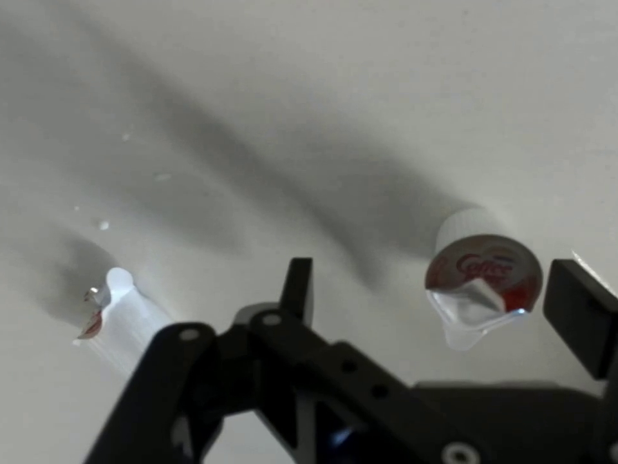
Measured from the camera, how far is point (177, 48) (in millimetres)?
155

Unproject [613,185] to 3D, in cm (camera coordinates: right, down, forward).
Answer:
(10.4, -1.6, 15.4)

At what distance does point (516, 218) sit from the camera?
0.540 feet

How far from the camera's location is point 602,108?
14.4 centimetres

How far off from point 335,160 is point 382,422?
105 mm

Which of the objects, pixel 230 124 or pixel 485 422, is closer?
pixel 485 422

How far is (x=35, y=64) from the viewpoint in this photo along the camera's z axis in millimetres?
164

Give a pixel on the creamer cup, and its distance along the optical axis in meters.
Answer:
(485, 274), 0.143 meters

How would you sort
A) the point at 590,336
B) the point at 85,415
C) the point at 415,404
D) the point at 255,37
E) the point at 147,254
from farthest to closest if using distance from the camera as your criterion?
the point at 85,415, the point at 147,254, the point at 255,37, the point at 590,336, the point at 415,404

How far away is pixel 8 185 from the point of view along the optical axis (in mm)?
187

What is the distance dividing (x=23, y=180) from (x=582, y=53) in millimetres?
198

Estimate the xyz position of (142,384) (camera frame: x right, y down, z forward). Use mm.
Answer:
(-33, 30, 95)

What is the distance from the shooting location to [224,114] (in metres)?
0.162

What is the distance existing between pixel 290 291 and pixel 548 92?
10.1 cm

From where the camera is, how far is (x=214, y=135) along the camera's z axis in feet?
0.545

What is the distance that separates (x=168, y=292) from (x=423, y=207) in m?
0.110

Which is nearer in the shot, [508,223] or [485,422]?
[485,422]

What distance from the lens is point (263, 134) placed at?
0.536 ft
